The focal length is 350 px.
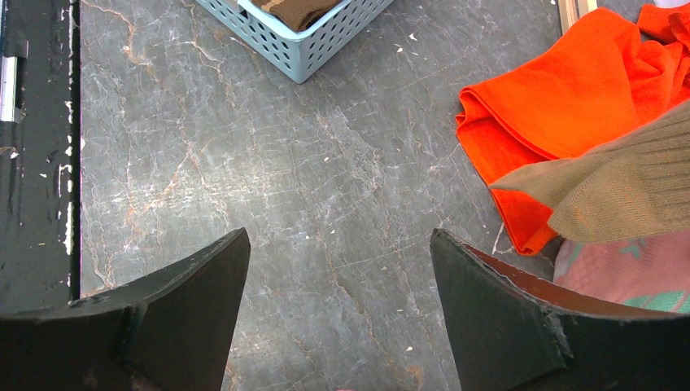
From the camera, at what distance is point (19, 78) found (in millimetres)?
332

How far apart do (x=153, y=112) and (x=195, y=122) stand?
0.042 m

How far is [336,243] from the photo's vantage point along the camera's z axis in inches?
12.82

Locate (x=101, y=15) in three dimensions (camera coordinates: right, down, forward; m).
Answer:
(-0.252, -0.188, 0.363)

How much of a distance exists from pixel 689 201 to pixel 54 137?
0.456 meters

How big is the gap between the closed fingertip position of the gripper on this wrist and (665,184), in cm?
15.3

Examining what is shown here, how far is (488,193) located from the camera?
0.358 metres

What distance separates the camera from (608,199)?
0.179 meters

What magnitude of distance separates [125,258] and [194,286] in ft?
0.836

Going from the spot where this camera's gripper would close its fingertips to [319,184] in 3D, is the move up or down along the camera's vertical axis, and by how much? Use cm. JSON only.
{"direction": "up", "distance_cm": 2.8}

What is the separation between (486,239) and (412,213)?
0.257ft

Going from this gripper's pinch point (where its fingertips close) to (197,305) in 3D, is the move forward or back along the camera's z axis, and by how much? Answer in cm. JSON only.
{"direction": "back", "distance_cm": 5.3}

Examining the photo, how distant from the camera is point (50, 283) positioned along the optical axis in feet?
0.941

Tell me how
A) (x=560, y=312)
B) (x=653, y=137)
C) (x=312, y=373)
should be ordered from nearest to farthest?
(x=560, y=312) < (x=653, y=137) < (x=312, y=373)

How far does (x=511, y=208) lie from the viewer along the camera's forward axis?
0.349 metres

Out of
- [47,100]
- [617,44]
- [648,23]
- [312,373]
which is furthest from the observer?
[648,23]

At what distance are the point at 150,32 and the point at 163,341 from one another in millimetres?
386

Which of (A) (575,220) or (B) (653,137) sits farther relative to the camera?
(A) (575,220)

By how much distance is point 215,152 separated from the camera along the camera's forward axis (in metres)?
0.336

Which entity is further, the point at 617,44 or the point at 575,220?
the point at 617,44

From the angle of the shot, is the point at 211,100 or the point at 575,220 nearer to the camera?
the point at 575,220

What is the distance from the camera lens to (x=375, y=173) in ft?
1.147

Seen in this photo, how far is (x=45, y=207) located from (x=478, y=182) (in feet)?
1.319

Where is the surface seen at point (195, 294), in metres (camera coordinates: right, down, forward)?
(-0.040, 0.027, 0.095)

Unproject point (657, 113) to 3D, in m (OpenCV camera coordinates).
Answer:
(0.329, -0.087, 0.365)

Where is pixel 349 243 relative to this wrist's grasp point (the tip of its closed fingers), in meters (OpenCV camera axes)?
(0.007, 0.026, 0.177)

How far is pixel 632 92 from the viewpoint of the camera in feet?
1.208
